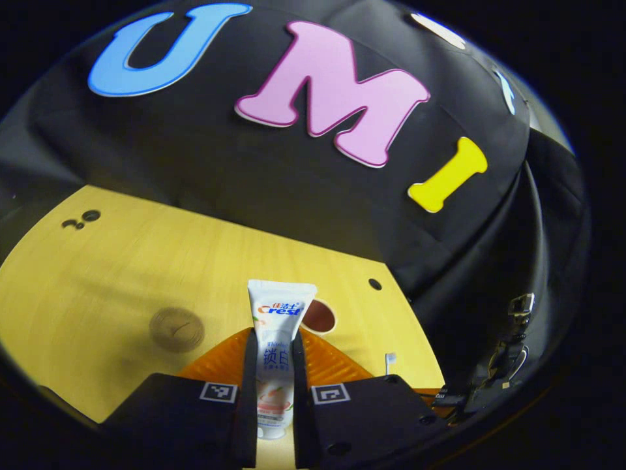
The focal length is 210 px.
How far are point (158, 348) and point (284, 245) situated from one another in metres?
0.472

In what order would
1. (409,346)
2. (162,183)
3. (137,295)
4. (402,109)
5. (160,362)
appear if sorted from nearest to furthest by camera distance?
1. (160,362)
2. (137,295)
3. (402,109)
4. (162,183)
5. (409,346)

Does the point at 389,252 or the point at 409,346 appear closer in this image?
the point at 409,346

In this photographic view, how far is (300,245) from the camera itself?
672mm

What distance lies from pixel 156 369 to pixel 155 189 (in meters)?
0.478

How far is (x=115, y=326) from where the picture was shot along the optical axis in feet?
0.601

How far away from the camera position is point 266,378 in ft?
0.311

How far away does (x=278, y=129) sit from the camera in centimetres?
36.9

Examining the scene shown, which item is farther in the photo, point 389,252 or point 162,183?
point 389,252

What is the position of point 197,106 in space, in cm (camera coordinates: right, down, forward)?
(-20.8, -28.9, 28.4)

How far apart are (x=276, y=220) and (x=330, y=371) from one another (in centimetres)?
51.9

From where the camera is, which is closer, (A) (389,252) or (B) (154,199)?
(B) (154,199)

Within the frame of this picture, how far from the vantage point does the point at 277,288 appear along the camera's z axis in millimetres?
107

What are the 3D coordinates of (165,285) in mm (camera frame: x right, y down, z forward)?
(-271, 108, 309)

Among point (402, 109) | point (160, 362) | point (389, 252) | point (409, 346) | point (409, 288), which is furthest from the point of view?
point (409, 288)

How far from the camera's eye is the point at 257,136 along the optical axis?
0.371 m

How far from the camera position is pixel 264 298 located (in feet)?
0.350

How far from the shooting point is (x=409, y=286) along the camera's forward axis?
902mm

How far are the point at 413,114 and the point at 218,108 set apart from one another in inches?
16.71

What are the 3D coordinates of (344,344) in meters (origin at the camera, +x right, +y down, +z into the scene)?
(0.078, 0.266, 0.394)

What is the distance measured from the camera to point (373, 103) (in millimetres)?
344

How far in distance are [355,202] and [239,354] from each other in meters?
0.516

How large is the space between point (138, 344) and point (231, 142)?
0.458 metres
